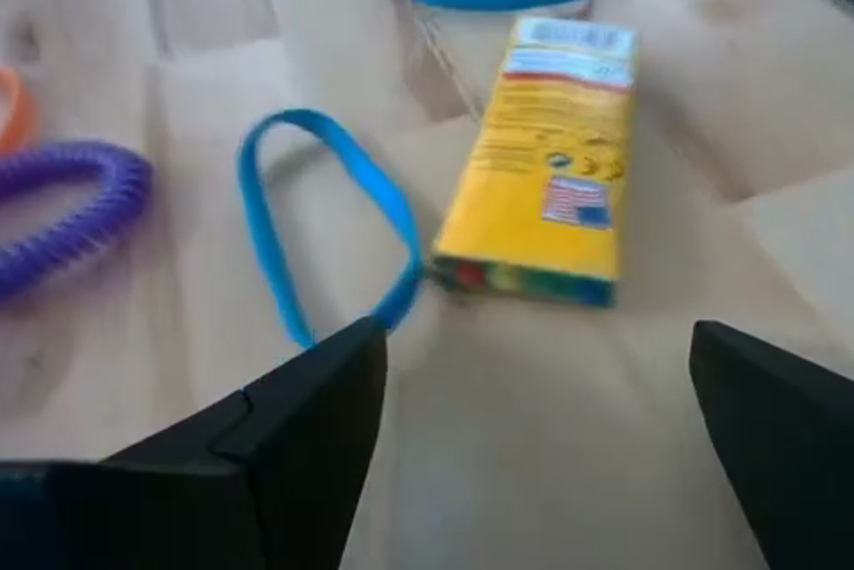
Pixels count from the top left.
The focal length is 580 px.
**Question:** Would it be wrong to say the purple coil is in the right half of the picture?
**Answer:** yes

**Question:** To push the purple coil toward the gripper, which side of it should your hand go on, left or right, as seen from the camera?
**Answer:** left

